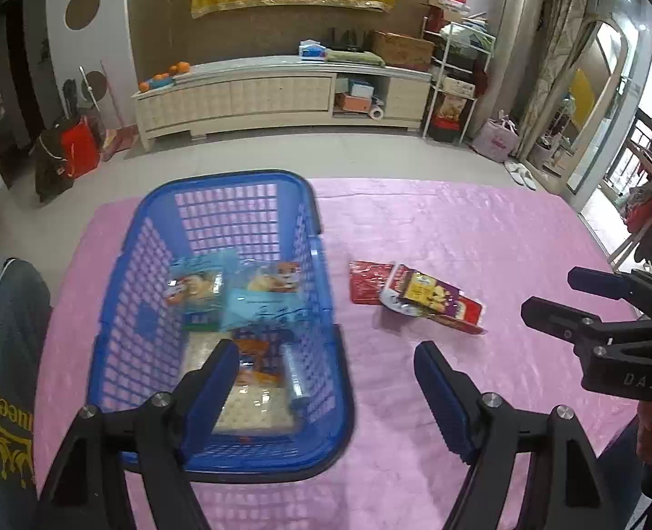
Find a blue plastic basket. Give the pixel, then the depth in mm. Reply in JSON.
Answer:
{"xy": [151, 253], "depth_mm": 240}

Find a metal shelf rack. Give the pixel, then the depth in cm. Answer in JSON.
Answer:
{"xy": [457, 75], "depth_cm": 123.1}

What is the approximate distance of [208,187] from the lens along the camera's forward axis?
26.1 cm

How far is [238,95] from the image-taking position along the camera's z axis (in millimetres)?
1208

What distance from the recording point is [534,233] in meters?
0.45

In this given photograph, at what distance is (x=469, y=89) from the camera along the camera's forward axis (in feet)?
4.14

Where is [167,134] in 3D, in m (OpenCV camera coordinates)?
(-0.983, -0.813, 1.405)

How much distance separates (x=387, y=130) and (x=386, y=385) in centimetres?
163.4

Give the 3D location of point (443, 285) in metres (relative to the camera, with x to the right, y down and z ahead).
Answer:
(0.149, 0.026, 0.334)

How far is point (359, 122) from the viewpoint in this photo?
1474 millimetres

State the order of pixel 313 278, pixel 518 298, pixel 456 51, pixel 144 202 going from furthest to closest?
pixel 456 51 > pixel 518 298 > pixel 144 202 > pixel 313 278

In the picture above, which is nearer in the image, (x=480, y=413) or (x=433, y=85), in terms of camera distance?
(x=480, y=413)

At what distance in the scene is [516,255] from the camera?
0.41 m

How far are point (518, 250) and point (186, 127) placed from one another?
62.32 inches

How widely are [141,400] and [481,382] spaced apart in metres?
0.35

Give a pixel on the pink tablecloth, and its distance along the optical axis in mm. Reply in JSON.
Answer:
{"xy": [457, 235], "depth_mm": 420}

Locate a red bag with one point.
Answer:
(78, 148)

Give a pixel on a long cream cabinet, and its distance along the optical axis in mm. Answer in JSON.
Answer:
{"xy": [275, 94], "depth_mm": 1254}

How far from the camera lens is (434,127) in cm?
149.5

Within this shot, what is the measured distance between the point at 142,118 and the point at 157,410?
1666mm

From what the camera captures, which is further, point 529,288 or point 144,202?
point 529,288

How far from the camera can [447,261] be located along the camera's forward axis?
38.4 centimetres
